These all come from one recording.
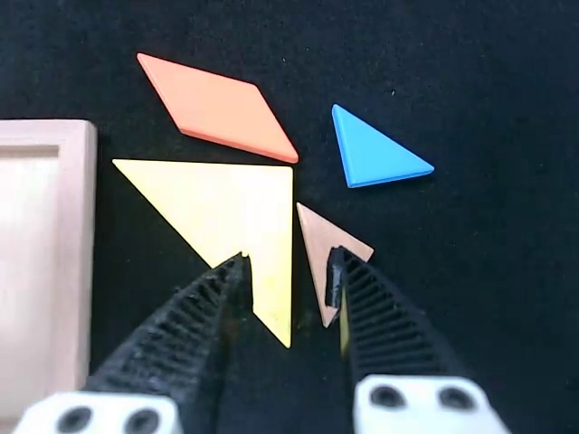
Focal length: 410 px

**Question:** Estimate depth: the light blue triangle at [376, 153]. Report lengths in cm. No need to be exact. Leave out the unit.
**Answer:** 16

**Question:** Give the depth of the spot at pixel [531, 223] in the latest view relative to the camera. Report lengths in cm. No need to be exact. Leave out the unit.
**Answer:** 17

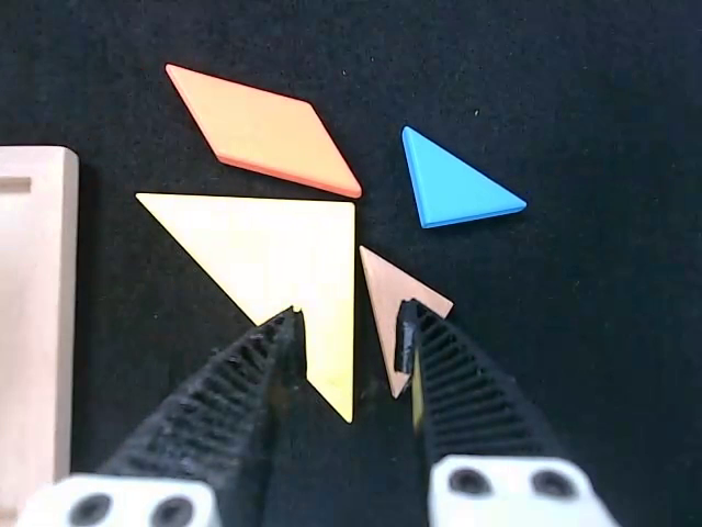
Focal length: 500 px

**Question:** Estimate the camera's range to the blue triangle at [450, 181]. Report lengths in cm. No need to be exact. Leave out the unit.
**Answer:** 16

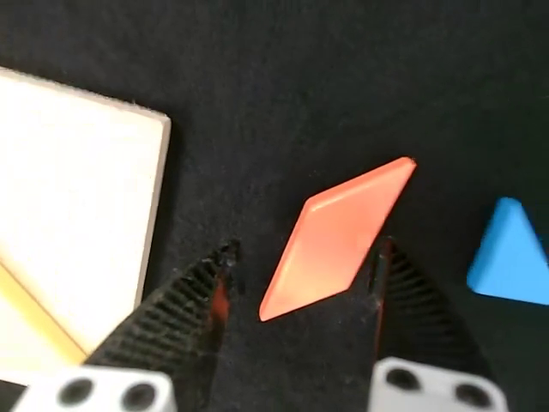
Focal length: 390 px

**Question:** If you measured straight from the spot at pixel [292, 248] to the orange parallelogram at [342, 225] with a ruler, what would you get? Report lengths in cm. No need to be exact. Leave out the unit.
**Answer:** 2

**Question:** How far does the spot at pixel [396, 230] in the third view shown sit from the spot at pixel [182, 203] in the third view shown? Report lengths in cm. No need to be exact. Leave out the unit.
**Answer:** 8

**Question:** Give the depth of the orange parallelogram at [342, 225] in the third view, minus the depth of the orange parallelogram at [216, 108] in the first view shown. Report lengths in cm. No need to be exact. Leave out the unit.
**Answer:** -3

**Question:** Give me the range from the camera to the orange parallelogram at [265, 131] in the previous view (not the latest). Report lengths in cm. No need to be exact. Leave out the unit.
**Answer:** 17

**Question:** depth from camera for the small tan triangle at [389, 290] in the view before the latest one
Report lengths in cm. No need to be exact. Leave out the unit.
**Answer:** 16

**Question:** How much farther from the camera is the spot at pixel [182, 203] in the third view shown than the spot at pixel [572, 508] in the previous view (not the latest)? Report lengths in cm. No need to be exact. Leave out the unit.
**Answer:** 6

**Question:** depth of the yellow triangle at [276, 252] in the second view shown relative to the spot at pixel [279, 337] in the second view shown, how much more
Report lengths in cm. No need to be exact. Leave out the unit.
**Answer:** 4

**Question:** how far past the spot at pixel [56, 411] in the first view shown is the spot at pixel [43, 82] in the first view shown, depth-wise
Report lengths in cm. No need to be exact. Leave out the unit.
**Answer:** 10

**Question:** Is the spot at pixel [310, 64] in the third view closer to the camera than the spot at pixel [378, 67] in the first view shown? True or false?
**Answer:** true

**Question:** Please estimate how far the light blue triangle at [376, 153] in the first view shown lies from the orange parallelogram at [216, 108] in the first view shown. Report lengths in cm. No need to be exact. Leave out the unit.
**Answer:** 7

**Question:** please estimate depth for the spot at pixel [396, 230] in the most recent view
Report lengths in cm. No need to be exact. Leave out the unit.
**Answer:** 14

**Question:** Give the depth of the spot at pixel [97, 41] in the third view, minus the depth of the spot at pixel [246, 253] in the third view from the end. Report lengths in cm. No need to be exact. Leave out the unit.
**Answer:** -4

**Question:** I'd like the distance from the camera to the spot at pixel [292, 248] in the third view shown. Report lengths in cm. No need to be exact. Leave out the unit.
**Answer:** 13

